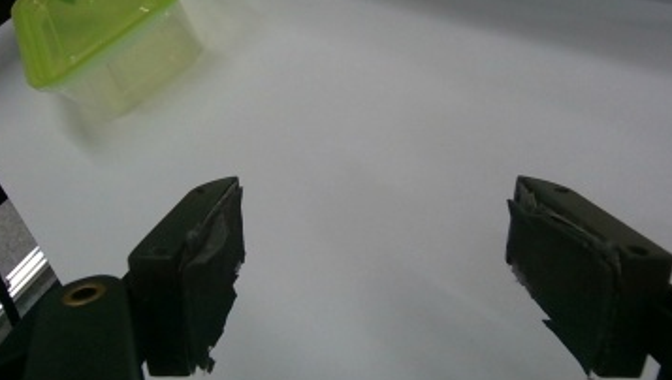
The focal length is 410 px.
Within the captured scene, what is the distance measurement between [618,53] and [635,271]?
16.7cm

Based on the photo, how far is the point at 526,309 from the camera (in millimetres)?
151

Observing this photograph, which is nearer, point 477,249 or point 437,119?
point 477,249

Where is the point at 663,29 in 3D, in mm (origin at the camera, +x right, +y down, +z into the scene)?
(152, -75, 185)

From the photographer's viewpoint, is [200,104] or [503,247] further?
[200,104]

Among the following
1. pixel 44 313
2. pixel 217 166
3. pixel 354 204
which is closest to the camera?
pixel 44 313

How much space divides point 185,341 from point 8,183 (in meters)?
0.298

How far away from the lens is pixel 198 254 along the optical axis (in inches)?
2.95

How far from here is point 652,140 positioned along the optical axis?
0.537 feet

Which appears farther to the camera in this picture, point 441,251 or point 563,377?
point 441,251

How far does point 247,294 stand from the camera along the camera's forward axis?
0.190 m

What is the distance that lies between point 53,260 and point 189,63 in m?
0.153

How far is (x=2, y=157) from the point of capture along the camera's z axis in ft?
0.998

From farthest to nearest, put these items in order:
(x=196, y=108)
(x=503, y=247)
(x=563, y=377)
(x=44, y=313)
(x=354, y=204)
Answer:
(x=196, y=108), (x=354, y=204), (x=503, y=247), (x=563, y=377), (x=44, y=313)

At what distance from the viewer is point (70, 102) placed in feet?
1.018

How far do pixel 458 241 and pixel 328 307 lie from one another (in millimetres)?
61

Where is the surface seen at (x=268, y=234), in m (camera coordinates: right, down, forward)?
(-0.033, 0.022, 0.202)

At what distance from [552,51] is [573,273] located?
0.535ft

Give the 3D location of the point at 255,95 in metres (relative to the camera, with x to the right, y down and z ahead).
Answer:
(-0.050, -0.059, 0.253)

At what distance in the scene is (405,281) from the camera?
170 mm

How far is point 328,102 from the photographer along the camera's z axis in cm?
23.1

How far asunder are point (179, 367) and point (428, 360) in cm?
10.7

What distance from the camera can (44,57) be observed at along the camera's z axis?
0.253 metres
